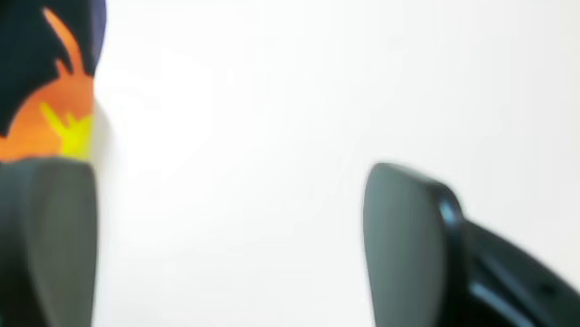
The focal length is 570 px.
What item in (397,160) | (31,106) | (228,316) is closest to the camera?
(31,106)

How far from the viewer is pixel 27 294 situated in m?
0.073

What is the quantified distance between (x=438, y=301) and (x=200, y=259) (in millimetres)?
165

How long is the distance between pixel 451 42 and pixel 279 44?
120 mm

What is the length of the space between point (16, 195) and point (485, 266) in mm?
65

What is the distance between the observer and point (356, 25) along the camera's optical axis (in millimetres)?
336

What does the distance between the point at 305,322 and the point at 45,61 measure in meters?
0.147

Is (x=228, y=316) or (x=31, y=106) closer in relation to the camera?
(x=31, y=106)

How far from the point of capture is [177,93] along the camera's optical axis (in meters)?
0.264

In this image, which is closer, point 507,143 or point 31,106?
point 31,106

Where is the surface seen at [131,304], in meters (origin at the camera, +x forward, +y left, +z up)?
(0.212, 0.062, -0.055)

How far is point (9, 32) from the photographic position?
6.87 inches

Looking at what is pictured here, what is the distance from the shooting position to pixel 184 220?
0.780ft

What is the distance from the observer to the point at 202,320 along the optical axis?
8.76 inches

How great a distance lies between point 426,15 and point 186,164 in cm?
19.3

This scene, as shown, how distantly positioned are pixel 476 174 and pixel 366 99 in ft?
0.248

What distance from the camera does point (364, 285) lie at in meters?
0.264

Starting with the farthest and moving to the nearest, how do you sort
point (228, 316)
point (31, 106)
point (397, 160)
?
point (397, 160) > point (228, 316) > point (31, 106)

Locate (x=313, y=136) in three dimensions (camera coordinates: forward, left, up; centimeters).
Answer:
(28.9, -1.1, 1.2)

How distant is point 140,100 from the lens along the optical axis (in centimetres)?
25.4

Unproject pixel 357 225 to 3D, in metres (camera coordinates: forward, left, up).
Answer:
(0.278, -0.032, -0.031)

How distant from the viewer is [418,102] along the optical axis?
33.3 cm

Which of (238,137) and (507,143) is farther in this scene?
(507,143)
